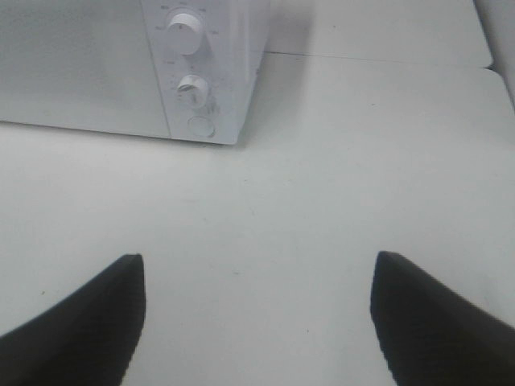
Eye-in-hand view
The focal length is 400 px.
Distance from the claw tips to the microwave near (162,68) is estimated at 39.4 cm.
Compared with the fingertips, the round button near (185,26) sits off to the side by 6.4 cm to the left.
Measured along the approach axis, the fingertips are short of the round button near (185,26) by 32.7 cm.
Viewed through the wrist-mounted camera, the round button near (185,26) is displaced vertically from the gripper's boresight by 7.0 cm up.
